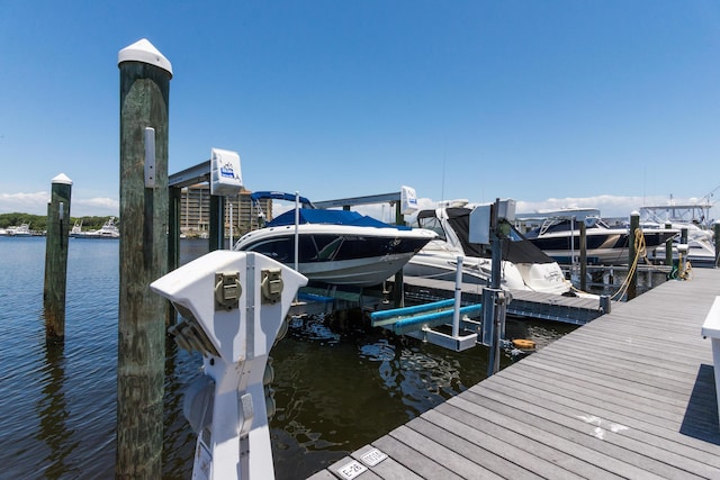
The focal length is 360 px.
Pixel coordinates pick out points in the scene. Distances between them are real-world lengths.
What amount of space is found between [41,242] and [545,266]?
9729 cm

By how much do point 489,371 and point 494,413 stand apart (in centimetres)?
186

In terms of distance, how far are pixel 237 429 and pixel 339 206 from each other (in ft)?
31.7

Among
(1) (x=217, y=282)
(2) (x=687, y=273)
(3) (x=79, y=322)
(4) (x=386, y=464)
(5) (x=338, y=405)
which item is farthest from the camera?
(2) (x=687, y=273)

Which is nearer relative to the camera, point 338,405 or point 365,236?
point 338,405

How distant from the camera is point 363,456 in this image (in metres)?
2.52

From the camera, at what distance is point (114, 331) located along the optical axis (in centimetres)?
994

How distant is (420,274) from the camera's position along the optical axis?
1360 centimetres

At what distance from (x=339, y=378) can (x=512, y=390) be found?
3904 millimetres

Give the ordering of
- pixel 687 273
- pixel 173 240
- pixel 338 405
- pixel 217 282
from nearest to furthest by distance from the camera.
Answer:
1. pixel 217 282
2. pixel 338 405
3. pixel 173 240
4. pixel 687 273

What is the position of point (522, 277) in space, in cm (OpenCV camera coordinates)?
(506, 116, 1111)

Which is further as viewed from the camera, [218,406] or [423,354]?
[423,354]

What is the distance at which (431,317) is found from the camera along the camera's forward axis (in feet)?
21.1

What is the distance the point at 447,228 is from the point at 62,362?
1183 centimetres

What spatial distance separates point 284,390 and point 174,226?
4894 mm

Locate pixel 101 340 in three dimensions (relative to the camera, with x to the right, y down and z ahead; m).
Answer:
(-6.57, 2.55, 9.08)

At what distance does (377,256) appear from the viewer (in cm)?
892

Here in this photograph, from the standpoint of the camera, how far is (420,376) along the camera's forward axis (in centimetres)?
689

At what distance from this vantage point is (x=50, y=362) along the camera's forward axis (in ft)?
24.5

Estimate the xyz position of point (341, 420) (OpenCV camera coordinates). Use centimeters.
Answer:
(-28, 270, 532)

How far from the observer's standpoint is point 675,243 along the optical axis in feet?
87.4

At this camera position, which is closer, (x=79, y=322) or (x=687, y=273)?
(x=79, y=322)

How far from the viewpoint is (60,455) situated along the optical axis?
4535mm
